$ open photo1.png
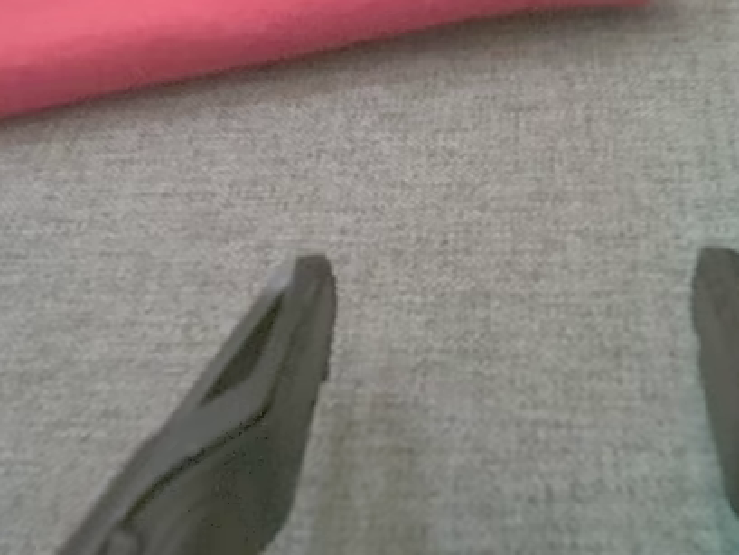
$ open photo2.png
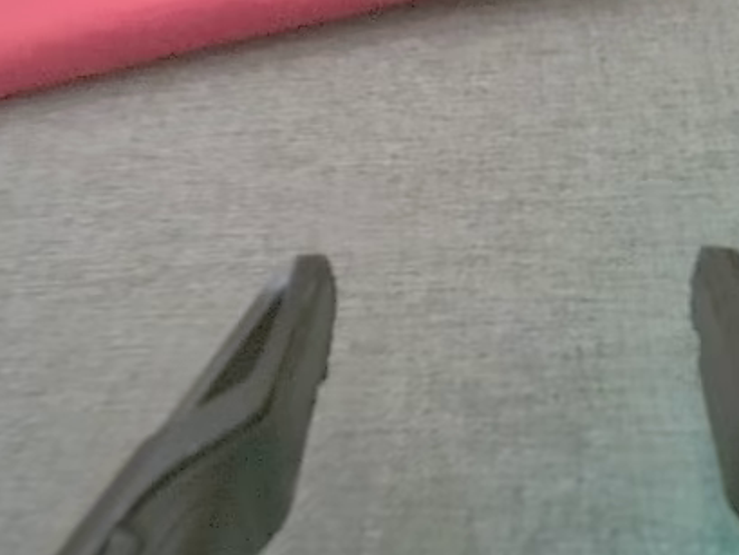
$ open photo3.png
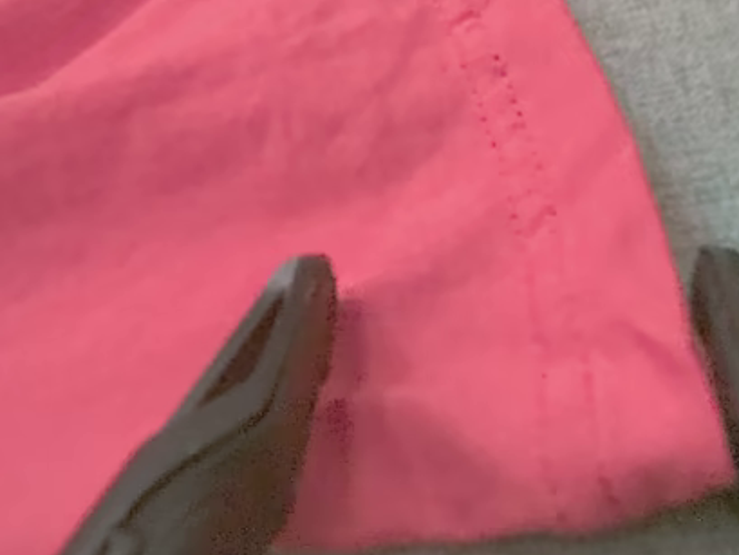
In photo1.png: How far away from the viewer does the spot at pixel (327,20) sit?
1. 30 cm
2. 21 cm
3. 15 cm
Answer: 3
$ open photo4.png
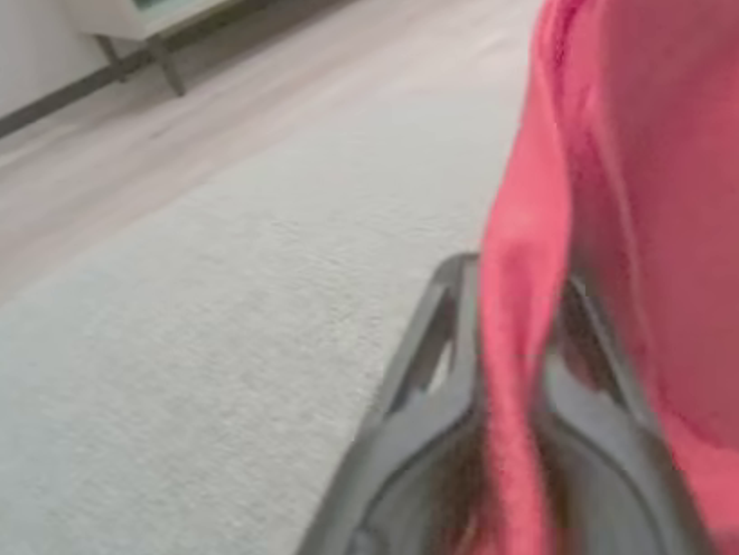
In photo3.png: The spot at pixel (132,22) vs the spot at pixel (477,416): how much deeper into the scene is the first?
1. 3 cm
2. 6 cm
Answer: 2
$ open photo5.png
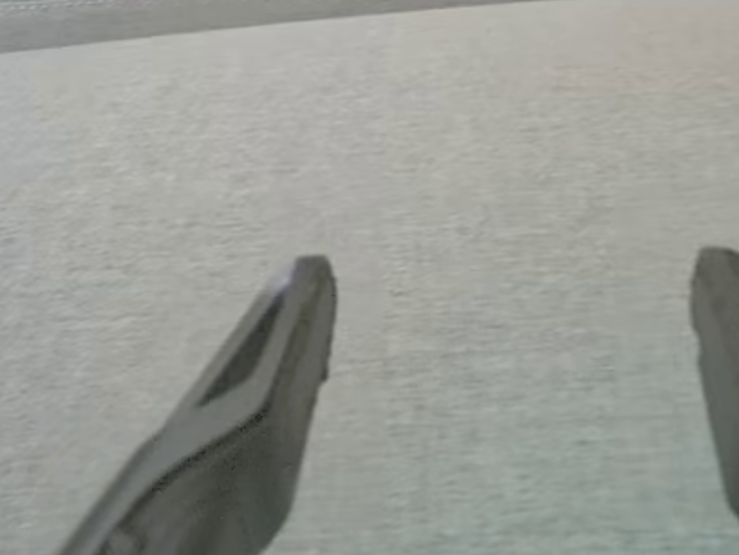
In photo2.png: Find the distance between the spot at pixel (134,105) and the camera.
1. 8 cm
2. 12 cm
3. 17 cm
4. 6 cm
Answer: 3
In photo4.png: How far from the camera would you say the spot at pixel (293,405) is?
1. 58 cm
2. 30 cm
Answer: 2
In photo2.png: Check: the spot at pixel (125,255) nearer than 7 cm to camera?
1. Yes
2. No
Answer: 2
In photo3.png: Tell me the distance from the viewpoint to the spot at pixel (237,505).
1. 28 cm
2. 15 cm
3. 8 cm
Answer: 3
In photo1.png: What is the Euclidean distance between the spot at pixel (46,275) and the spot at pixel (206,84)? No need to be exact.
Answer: 4 cm
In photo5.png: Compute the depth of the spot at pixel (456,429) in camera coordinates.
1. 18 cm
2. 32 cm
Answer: 1
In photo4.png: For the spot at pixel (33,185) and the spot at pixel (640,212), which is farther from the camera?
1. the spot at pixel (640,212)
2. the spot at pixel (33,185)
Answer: 2
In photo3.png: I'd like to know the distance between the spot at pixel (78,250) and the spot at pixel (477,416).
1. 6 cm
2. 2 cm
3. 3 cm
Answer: 1
